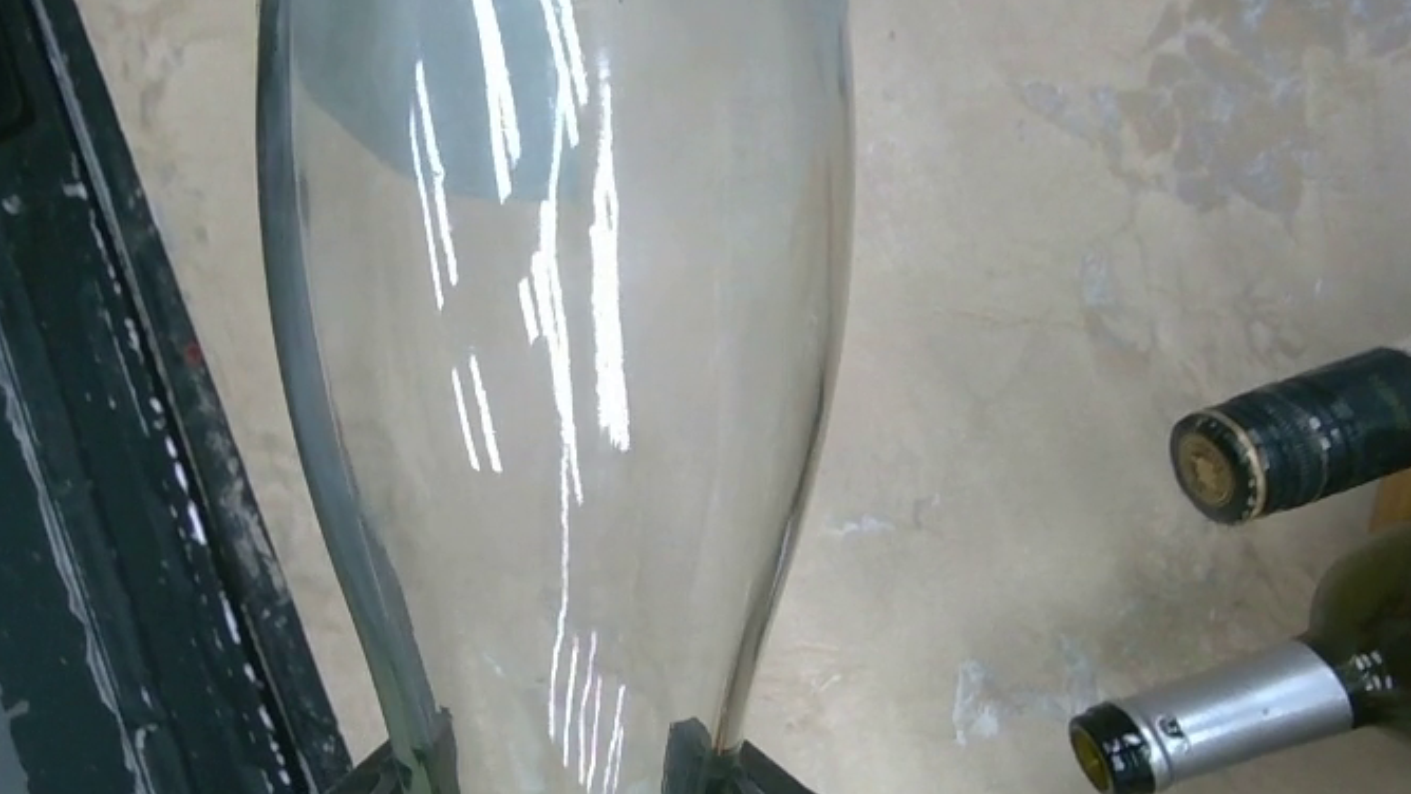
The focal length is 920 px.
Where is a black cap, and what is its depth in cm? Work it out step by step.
Pixel: (1105, 733)
Edges: (1085, 772), (1143, 737)
Span in pixels = √((1143 − 1085)² + (772 − 737)²) = 68 px
Actual span ≈ 2.0 cm
Distance = focal length × actual span ÷ span in pixels = 920 × 2.0 ÷ 68 = 27.1 cm
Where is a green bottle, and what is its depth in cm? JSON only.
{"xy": [1367, 672], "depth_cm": 25.8}
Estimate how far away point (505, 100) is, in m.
0.160
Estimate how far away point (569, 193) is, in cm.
16.4
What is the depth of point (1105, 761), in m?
0.268
